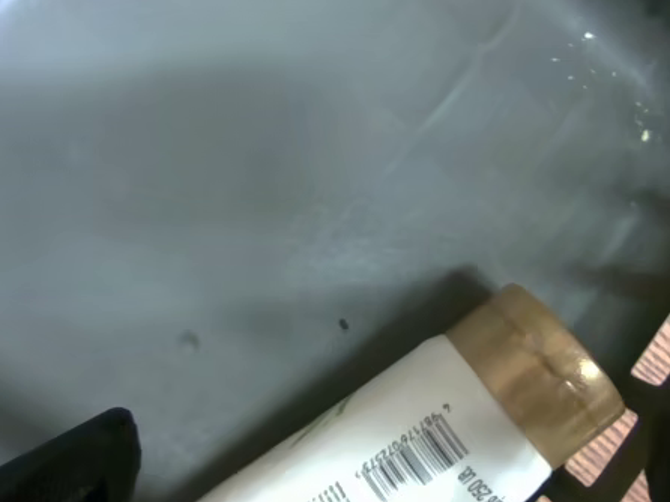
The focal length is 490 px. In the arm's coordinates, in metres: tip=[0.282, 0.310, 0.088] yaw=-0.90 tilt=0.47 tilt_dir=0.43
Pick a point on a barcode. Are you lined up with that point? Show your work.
Barcode: at (430, 450)
Spot straight below the gripper: (363, 394)
Error right in the image ≈ 0.016 m
Error up in the image ≈ -0.011 m
Image right, in the arm's axes = (cos(yaw), sin(yaw)) = (cos(-0.90), sin(-0.90)) = (0.622, -0.783)
Image up, in the arm's axes = (-sin(yaw), cos(yaw)) = (0.783, 0.622)
Move = error right · image right + error up · image up = 0.016 · (0.622, -0.783) + (-0.011) · (0.783, 0.622) = (0.001, -0.019) m
New position = tip + move = (0.282, 0.310) + (0.001, -0.019) = (0.283, 0.291) m
Distance to move = √(0.001² + (-0.019)²) = 0.019 m
Lined up (within 0.02 m)? 0.019 < 0.02, so yes
